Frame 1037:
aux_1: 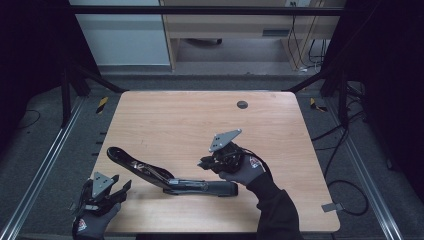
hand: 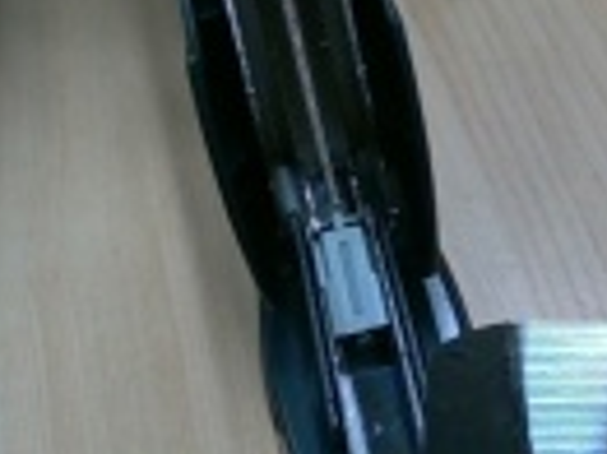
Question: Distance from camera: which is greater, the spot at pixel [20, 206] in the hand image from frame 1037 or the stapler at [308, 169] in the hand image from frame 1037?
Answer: spot at pixel [20, 206] in the hand image from frame 1037

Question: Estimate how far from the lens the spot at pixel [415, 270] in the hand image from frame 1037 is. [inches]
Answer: 9.4

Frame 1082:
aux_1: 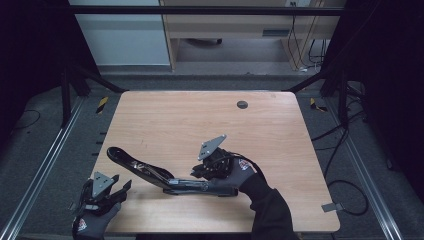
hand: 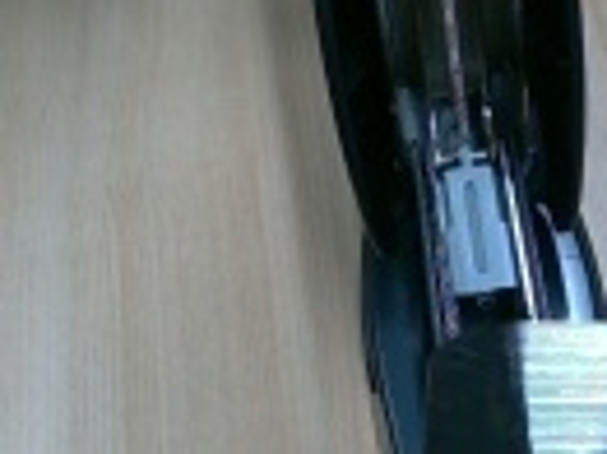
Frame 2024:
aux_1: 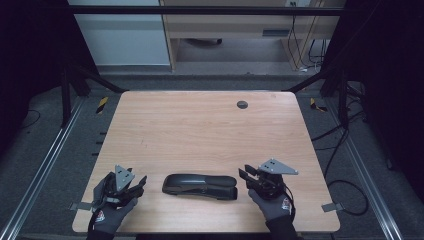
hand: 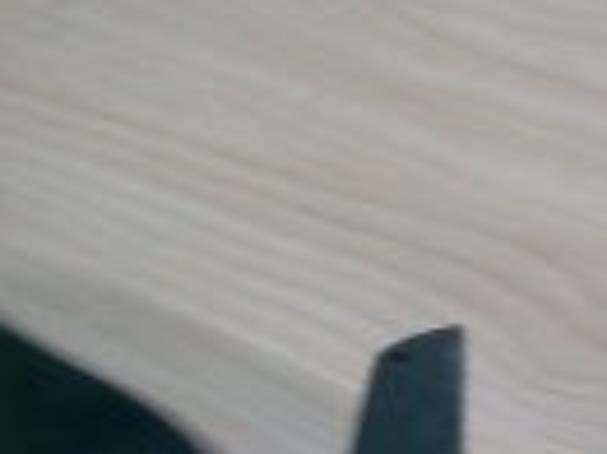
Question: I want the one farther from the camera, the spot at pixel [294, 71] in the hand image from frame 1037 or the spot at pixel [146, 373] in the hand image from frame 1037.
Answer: spot at pixel [146, 373] in the hand image from frame 1037

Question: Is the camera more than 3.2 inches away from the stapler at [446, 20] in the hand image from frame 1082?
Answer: Yes.

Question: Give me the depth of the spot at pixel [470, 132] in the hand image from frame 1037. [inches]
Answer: 12.1

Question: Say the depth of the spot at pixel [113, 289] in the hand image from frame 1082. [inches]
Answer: 10.0

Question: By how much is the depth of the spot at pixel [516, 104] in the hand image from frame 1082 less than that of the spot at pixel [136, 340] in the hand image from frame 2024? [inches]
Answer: 3.5

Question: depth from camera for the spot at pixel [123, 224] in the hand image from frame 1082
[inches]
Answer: 10.4

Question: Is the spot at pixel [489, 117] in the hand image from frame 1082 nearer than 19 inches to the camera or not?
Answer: Yes.

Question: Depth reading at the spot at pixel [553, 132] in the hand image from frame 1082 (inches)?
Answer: 7.7

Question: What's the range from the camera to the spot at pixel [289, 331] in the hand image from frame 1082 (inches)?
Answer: 9.3

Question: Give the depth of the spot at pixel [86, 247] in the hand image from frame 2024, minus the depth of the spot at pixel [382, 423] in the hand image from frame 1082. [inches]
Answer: 4.3

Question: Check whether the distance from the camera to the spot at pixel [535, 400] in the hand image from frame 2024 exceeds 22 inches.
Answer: No.

